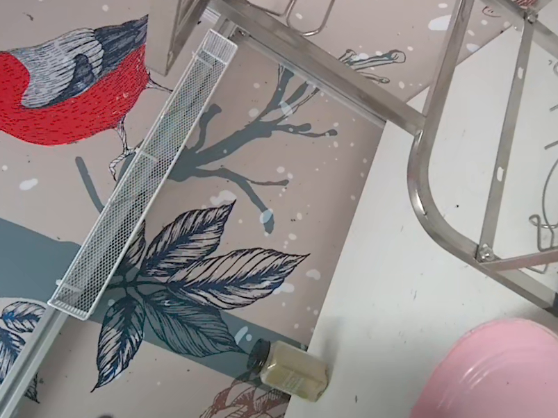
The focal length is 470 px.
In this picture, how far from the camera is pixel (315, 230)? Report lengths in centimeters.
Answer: around 89.3 cm
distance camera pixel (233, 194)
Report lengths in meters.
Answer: around 0.864 m
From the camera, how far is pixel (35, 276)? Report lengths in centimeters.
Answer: around 76.9 cm
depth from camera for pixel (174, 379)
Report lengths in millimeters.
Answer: around 796 mm
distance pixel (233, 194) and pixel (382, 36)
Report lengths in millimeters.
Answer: around 372 mm
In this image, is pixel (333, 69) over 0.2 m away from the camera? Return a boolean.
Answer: true
